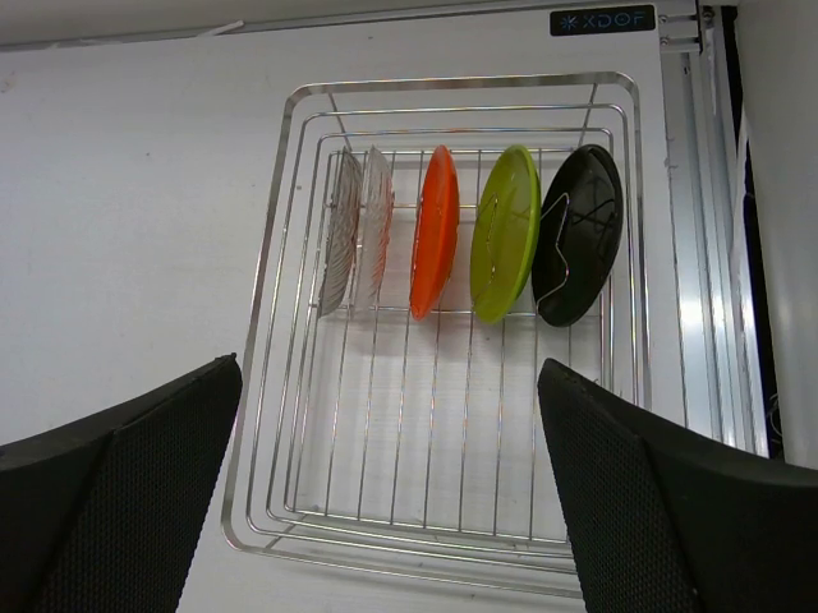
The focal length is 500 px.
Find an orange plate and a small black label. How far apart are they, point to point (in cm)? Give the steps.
Orange plate: at (436, 235), depth ≈ 37.4 cm
Small black label: at (615, 19), depth ≈ 54.4 cm
Offset in the image plane ≈ 33.6 cm
Depth offset = 54.4 - 37.4 = 17.0 cm
Total distance = √(offset in the image plane² + depth offset²) = √(33.6² + 17.0²) = 37.7 cm
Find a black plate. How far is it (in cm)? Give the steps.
Location: (589, 235)
Edges: (564, 326), (594, 146)
Size in pixels = √((594 - 564)² + (326 - 146)²) = 182 px
Physical size ≈ 14.0 cm
Depth = focal length × physical size / size in pixels = 500 × 14.0 / 182 = 38.5 cm
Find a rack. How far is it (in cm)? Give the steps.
Location: (390, 456)
Edges: (416, 576), (489, 78)
Size in pixels = √((489 - 416)² + (576 - 78)²) = 503 px
Physical size ≈ 44.2 cm
Depth = focal length × physical size / size in pixels = 500 × 44.2 / 503 = 43.9 cm
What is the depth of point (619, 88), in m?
0.521
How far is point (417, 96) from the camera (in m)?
0.561
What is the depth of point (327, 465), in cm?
48.3
